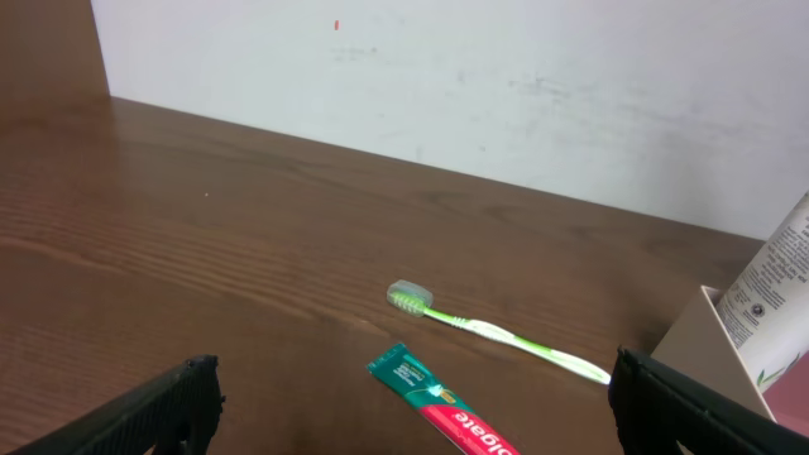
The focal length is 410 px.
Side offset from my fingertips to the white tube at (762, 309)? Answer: Right 8.4 inches.
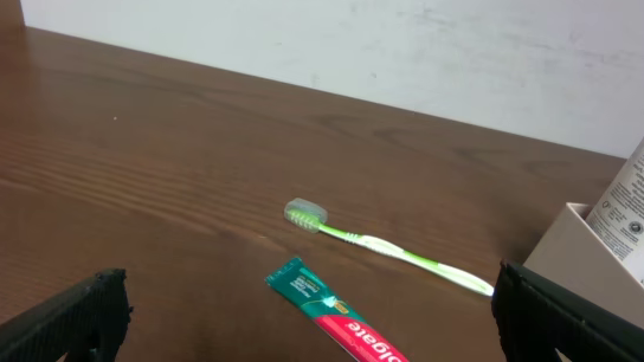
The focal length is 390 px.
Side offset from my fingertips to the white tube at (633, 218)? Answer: Right 8.4 inches.
